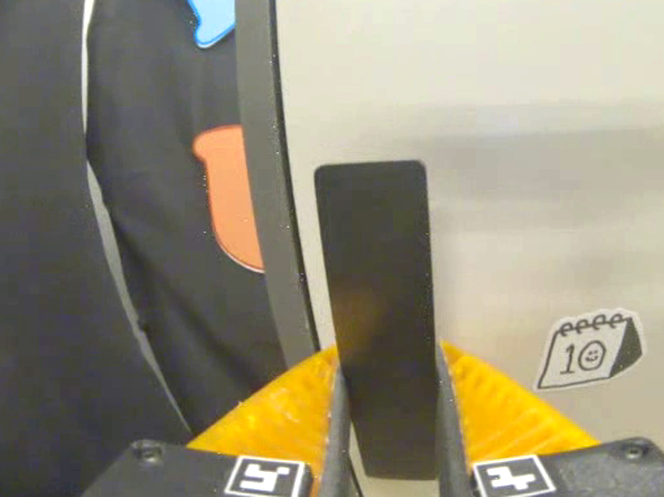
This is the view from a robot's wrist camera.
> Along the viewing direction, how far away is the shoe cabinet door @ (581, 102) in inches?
5.2
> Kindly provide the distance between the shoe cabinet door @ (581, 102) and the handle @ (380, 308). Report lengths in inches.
4.0
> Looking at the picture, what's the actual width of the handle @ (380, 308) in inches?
1.2
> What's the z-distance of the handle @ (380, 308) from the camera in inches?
4.7
